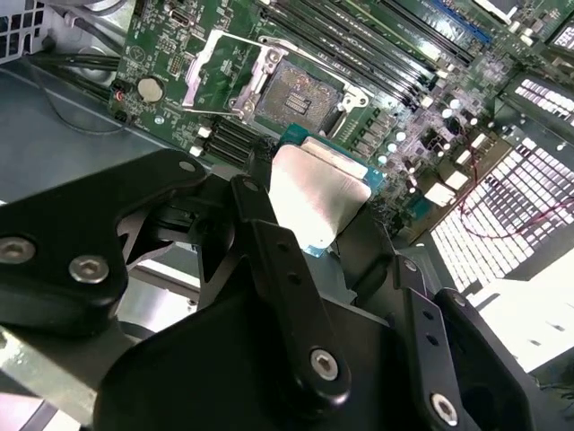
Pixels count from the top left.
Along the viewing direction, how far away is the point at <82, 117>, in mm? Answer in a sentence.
The estimated depth of the point at <82, 117> from the camera is 294 millimeters.
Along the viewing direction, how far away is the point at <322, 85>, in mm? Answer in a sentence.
The estimated depth of the point at <322, 85> from the camera is 291 millimeters.
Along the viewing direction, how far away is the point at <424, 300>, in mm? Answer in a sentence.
The estimated depth of the point at <424, 300> from the camera is 96 millimeters.
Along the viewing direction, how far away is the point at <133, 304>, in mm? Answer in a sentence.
The estimated depth of the point at <133, 304> from the camera is 378 millimeters.
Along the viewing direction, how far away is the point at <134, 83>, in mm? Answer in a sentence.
The estimated depth of the point at <134, 83> from the camera is 296 millimeters.
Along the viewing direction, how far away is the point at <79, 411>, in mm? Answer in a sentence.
The estimated depth of the point at <79, 411> from the camera is 56 millimeters.
